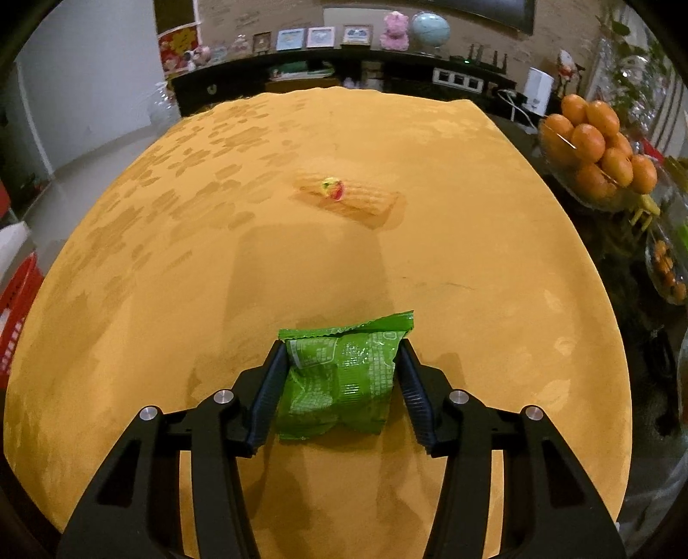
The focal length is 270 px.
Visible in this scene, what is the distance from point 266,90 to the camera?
3.309ft

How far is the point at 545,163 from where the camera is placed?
25.8cm

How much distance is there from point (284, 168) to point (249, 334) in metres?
0.16

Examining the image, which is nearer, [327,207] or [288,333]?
[288,333]

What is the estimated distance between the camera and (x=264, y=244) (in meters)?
0.17

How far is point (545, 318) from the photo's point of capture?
0.13 m

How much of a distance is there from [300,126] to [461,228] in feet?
0.79

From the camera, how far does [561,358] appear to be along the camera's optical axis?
0.12m

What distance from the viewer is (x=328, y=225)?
17.8cm

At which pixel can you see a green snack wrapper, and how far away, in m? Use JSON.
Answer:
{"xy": [340, 379], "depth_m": 0.096}

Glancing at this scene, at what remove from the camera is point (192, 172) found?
0.769ft

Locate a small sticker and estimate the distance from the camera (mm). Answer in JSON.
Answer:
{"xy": [333, 188], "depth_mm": 181}

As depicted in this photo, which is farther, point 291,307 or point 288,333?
point 291,307

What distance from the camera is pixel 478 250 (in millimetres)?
166

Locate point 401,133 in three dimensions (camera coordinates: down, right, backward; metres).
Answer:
(-0.182, 0.073, -0.283)

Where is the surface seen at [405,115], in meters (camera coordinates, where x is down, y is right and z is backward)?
(-0.249, 0.095, -0.332)

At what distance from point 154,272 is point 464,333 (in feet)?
0.66

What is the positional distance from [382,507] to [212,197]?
245 millimetres

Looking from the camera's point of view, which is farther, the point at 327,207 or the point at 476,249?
the point at 327,207
